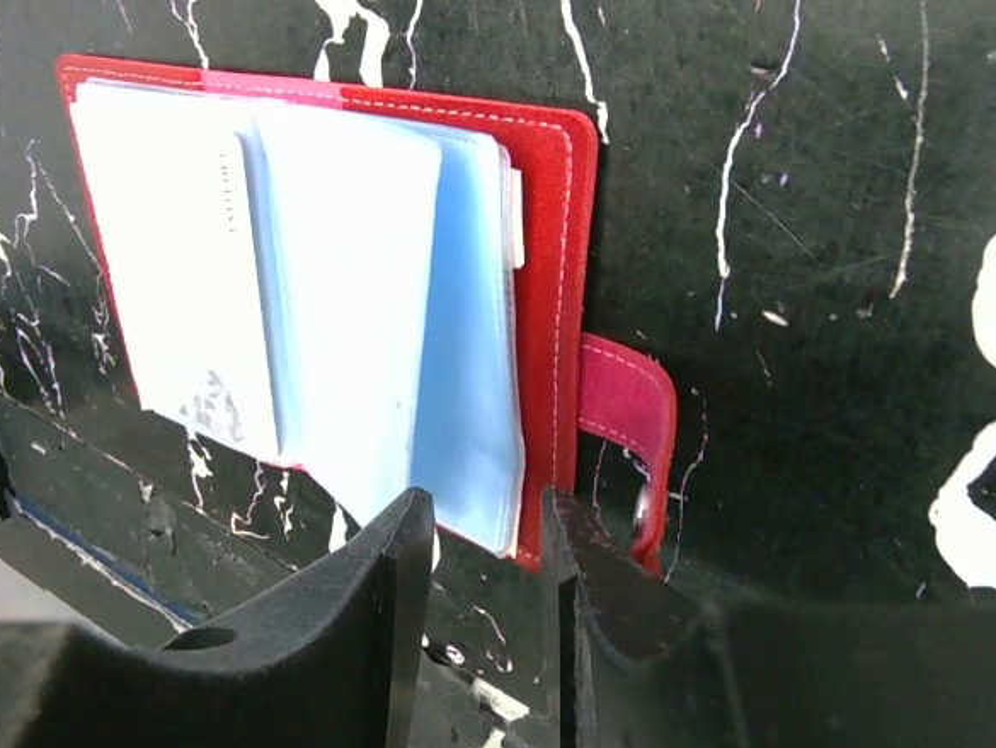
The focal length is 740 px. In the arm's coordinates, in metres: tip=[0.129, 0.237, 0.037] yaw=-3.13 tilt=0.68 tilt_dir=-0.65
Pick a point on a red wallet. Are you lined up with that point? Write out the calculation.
Red wallet: pixel (596, 387)
Where the gripper would land if lowered vertically: (538, 456)
Error right in the picture ≈ 0.013 m
Error up in the picture ≈ 0.020 m
Picture right, in the arm's axes = (cos(yaw), sin(yaw)) = (cos(-3.13), sin(-3.13)) = (-1.000, -0.012)
Picture up, in the arm's axes = (-sin(yaw), cos(yaw)) = (0.012, -1.000)
Move = error right × picture right + error up × picture up = 0.013 × (-1.000, -0.012) + 0.020 × (0.012, -1.000) = (-0.013, -0.020) m
Target = tip + move = (0.129, 0.237) + (-0.013, -0.020) = (0.116, 0.217) m
Length of the move = √((-0.013)² + (-0.020)²) = 0.024 m
Lined up (within 0.02 m)? 0.024 ≥ 0.02, so no
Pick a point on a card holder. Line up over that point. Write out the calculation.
Card holder: pixel (547, 137)
Where the gripper would land if lowered vertically: (538, 456)
Error right in the picture ≈ 0.002 m
Error up in the picture ≈ 0.068 m
Picture right, in the arm's axes = (cos(yaw), sin(yaw)) = (cos(-3.13), sin(-3.13)) = (-1.000, -0.012)
Picture up, in the arm's axes = (-sin(yaw), cos(yaw)) = (0.012, -1.000)
Move = error right × picture right + error up × picture up = 0.002 × (-1.000, -0.012) + 0.068 × (0.012, -1.000) = (-0.001, -0.068) m
Target = tip + move = (0.129, 0.237) + (-0.001, -0.068) = (0.128, 0.169) m
Length of the move = √((-0.001)² + (-0.068)²) = 0.068 m
Already lined up (within 0.02 m)? 0.068 ≥ 0.02, so no
